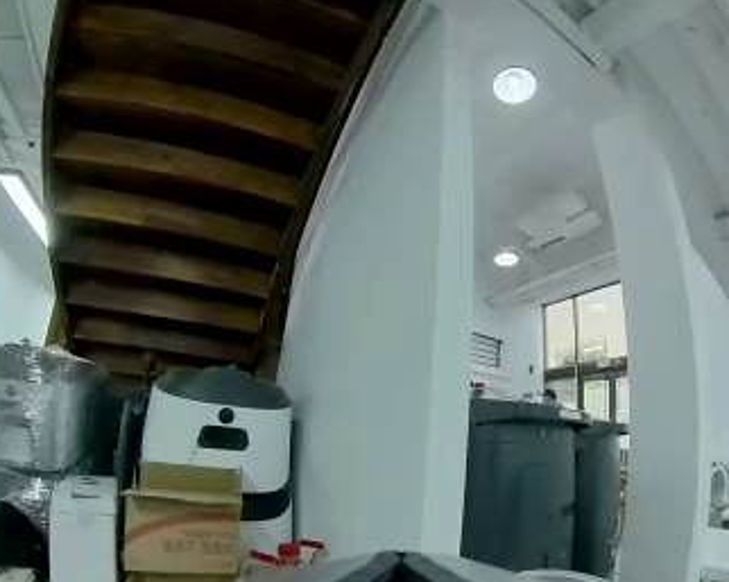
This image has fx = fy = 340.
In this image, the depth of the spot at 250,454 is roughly 1.023 meters.
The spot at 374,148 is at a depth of 1.386 meters.
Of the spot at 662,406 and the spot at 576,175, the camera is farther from the spot at 576,175.
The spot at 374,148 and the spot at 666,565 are 1.807 meters apart.
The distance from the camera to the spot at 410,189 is 0.939 meters.
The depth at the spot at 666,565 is 0.575 meters.
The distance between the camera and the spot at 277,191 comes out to 1.654 meters.
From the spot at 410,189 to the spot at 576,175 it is 5.288 meters.
